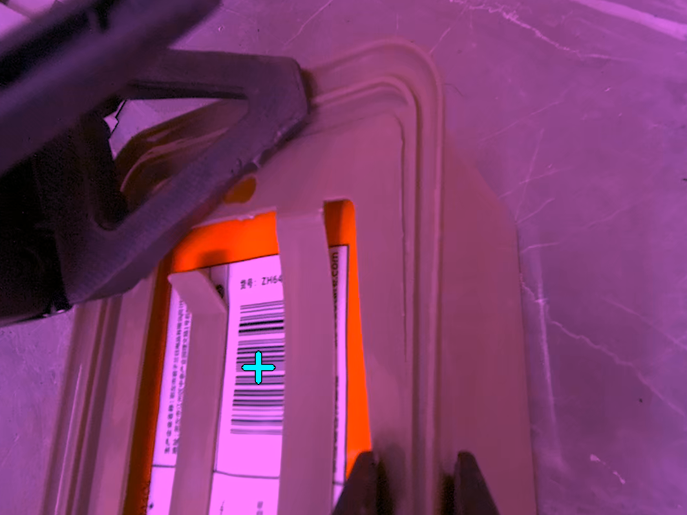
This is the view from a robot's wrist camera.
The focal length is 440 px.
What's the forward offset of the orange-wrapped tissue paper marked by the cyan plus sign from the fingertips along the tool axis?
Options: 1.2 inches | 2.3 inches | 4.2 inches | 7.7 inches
1.2 inches

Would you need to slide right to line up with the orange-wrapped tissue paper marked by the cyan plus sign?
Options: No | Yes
No

